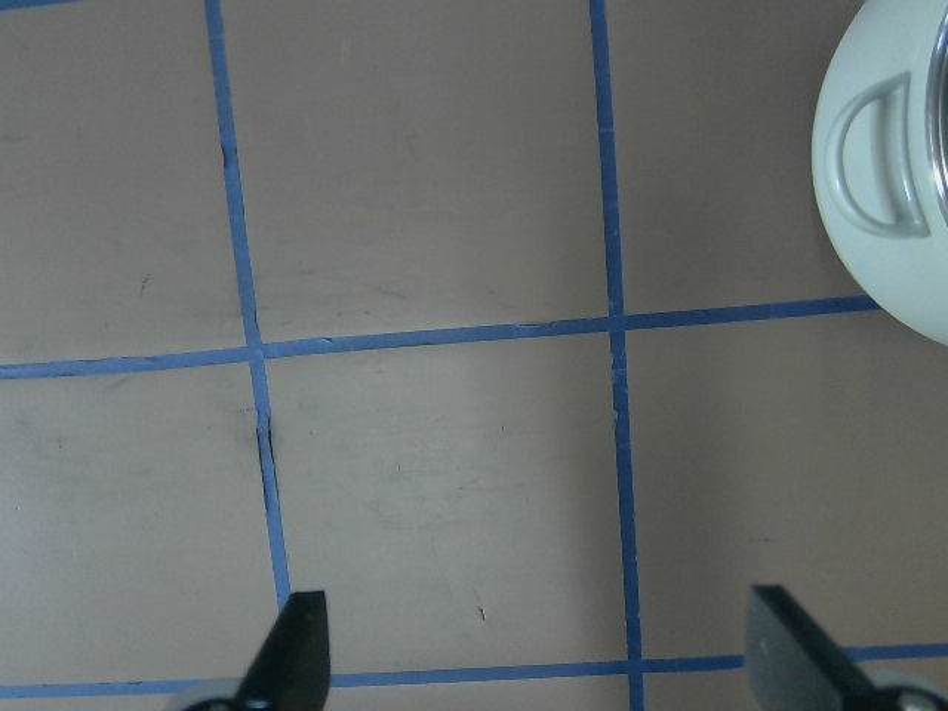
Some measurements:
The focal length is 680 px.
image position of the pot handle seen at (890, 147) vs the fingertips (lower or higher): higher
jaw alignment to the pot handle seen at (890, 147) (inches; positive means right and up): 6.8, 5.3
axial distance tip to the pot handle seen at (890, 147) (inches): 6.2
